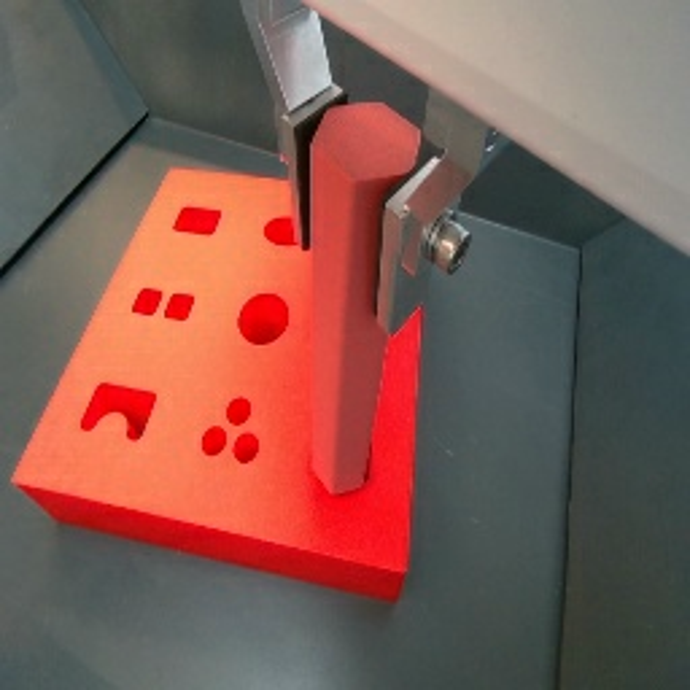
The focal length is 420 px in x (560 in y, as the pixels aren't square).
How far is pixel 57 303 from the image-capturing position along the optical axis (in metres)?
0.370

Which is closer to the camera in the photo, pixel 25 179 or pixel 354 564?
pixel 354 564

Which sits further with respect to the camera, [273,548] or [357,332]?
[273,548]

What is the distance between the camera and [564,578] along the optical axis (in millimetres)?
261

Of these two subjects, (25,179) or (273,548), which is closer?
(273,548)

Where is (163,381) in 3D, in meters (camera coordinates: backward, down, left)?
(-0.272, 0.018, 0.113)

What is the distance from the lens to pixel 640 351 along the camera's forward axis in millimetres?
291

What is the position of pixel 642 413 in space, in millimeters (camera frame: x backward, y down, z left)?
(-269, 33, -197)

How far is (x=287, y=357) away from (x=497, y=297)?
19.9 cm

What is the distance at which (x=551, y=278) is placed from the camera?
0.379m

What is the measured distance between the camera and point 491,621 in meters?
0.250

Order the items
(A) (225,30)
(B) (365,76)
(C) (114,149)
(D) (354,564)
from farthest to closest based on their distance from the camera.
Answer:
(C) (114,149) > (A) (225,30) > (B) (365,76) > (D) (354,564)

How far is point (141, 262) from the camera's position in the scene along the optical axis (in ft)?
1.056

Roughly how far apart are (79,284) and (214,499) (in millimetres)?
246

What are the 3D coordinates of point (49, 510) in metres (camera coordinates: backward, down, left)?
(-0.267, 0.080, 0.184)

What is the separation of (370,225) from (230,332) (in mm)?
178

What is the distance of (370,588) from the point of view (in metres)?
0.247

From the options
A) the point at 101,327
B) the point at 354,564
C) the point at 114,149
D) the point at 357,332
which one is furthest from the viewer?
the point at 114,149

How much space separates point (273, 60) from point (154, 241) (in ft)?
0.779

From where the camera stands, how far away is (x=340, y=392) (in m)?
0.186

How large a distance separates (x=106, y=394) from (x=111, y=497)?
0.061m

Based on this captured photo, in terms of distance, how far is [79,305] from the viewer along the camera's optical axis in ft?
1.210

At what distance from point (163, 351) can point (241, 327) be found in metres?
0.054
